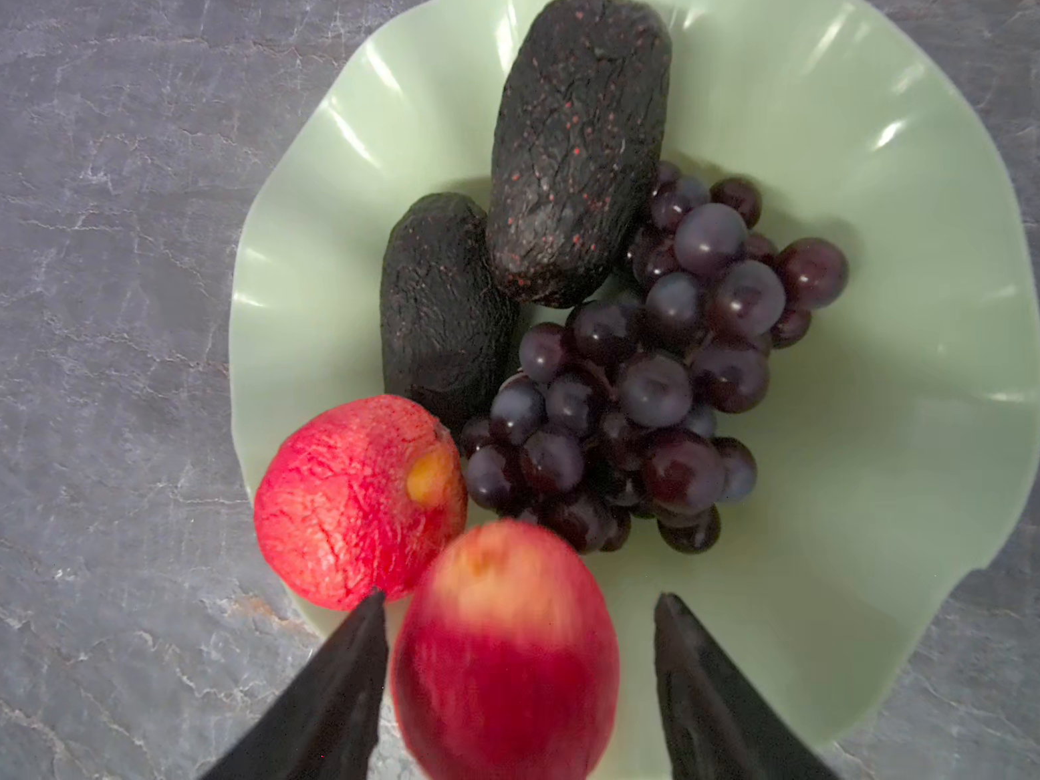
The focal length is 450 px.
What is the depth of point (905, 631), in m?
0.10
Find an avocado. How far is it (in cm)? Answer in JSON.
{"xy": [585, 90], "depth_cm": 11.7}
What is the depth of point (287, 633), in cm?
20.3
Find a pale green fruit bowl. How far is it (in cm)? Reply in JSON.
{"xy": [892, 433], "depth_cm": 11.6}
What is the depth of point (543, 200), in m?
0.12
